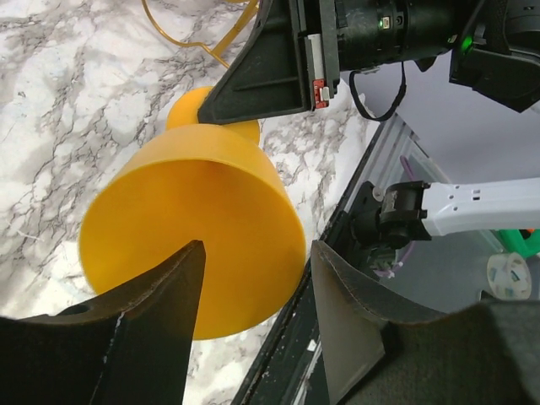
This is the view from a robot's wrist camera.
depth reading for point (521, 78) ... 23 centimeters
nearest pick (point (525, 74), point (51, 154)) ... Point (525, 74)
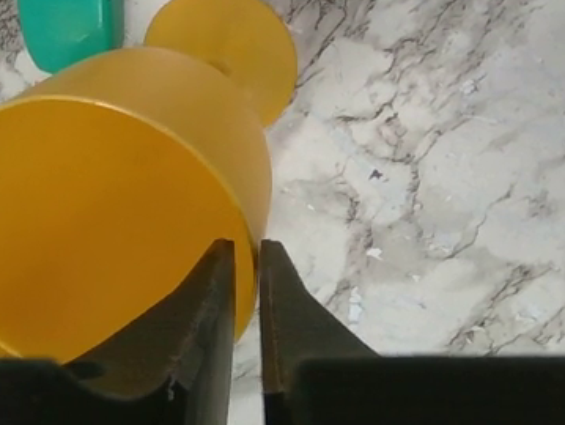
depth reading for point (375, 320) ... 36 centimeters
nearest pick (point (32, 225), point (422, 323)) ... Point (32, 225)
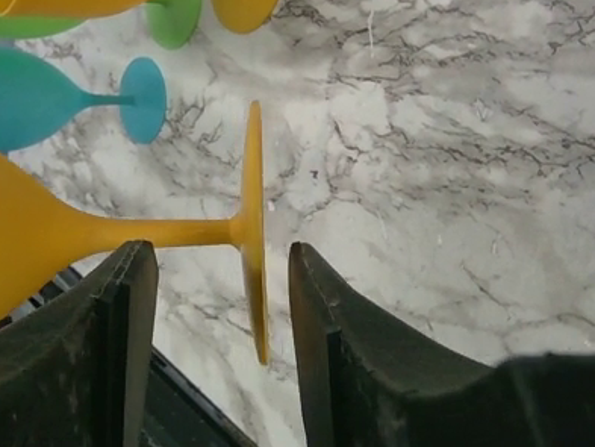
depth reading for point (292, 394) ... 41 centimeters
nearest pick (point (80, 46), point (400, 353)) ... Point (400, 353)
